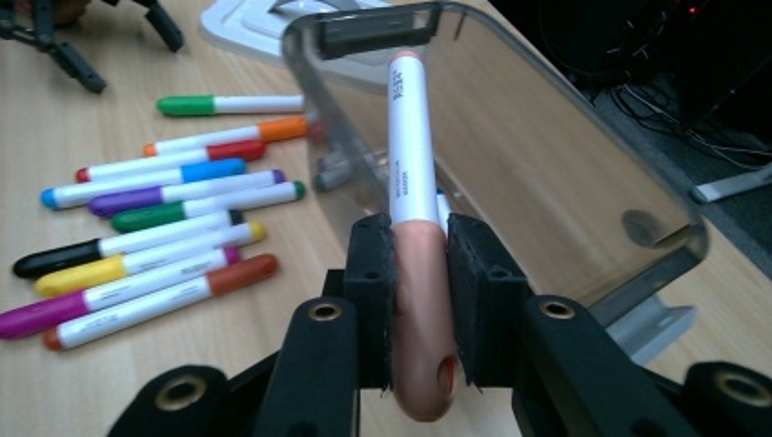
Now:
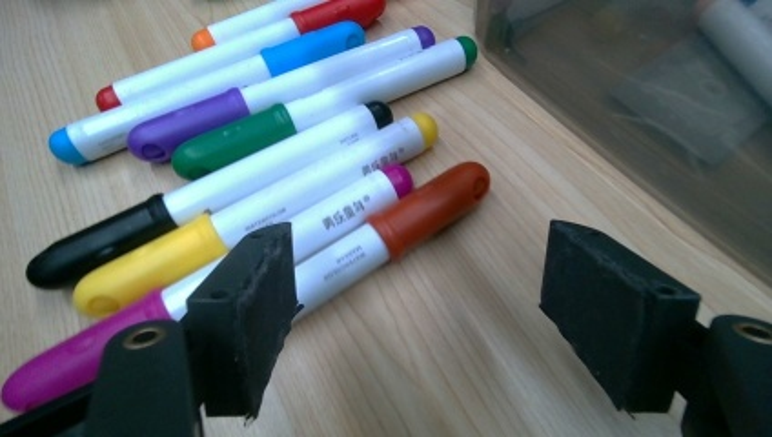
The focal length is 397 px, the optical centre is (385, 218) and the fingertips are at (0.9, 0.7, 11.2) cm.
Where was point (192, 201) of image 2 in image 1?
[115, 245]
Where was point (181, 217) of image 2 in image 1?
[107, 253]
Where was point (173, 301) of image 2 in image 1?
[91, 296]
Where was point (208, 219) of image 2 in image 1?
[121, 257]
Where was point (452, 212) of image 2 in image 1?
[251, 277]
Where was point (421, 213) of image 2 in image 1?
[232, 276]
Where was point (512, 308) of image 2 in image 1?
[268, 331]
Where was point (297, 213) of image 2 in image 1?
[171, 263]
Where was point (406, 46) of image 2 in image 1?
[266, 180]
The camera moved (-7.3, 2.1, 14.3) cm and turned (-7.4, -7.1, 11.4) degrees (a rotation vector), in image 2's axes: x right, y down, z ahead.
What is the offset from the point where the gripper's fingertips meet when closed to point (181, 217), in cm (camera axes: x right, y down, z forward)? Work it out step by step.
Same point in image 1: (107, 253)
Lens distortion: small, but the shift is too small to rely on once the turn is undone
Depth: about 13.4 cm
Right of the camera = (x - centre x) * depth / focal length = (181 - 385) * 13.4 / 397 = -6.9 cm
Down from the camera = (y - centre y) * depth / focal length = (217 - 218) * 13.4 / 397 = 0.0 cm
Offset = (right, down, depth) - fingertips = (-6.9, 0.0, 13.4) - (0.9, 0.7, 11.2) = (-7.8, -0.7, 2.2) cm
Between the fingers? no
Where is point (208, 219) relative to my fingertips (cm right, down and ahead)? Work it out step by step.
Same point in image 1: (121, 257)
Lens distortion: small
Without the rotation = (121, 257) rotated by (7.4, 7.1, -11.4) degrees = (196, 248)
Shift in y = 248 - 219 = 29 px
Pixels from centre = 248 - 218 = 30 px
Depth = (focal length * move down - pixels from centre * move ahead) / shift = (397 * 2.1 - 30 * 14.3) / 29 = (833.7 - 429) / 29 = 404.7 / 29 = 14.0 cm
Right of the camera = (x - centre x) * depth / focal length = (208 - 385) * 14.0 / 397 = -6.2 cm
Down from the camera = (y - centre y) * depth / focal length = (219 - 218) * 14.0 / 397 = 0.0 cm
Offset = (right, down, depth) - fingertips = (-6.2, 0.0, 14.0) - (0.9, 0.7, 11.2) = (-7.1, -0.7, 2.8) cm
Between the fingers? no
